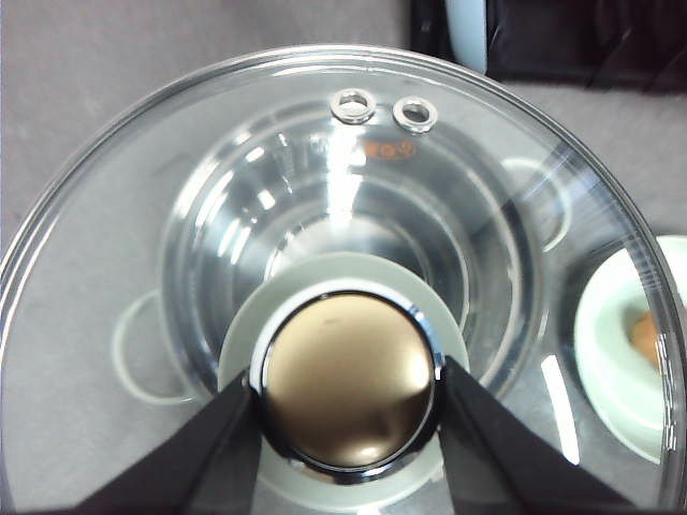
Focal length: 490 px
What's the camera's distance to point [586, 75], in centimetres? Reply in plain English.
In camera coordinates, point [586, 75] has a depth of 49 centimetres.
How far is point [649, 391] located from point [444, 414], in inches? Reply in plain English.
The straight-line distance between point [649, 391] and point [444, 414] is 16 inches.
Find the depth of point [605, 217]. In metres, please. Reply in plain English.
The estimated depth of point [605, 217] from the camera is 0.18 metres.
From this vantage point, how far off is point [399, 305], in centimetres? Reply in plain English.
The distance from the camera to point [399, 305] is 11 centimetres.
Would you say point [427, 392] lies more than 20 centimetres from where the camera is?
No
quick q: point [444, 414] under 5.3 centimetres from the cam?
No
